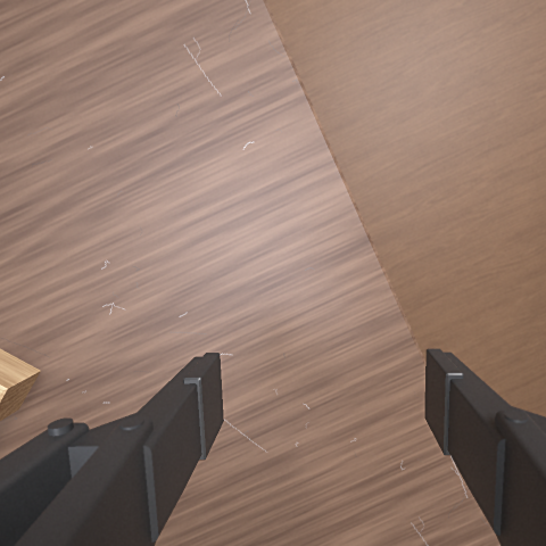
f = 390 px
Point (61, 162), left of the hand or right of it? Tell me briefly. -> Left!
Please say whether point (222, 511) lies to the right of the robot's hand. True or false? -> False.
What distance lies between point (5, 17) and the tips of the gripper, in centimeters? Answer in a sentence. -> I estimate 26 cm.
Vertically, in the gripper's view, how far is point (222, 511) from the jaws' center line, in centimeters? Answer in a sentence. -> Move 13 cm down.
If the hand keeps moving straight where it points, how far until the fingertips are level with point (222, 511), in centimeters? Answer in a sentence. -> That'd be 10 cm.
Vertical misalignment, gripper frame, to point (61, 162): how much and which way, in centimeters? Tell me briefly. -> Looks like 9 cm up.
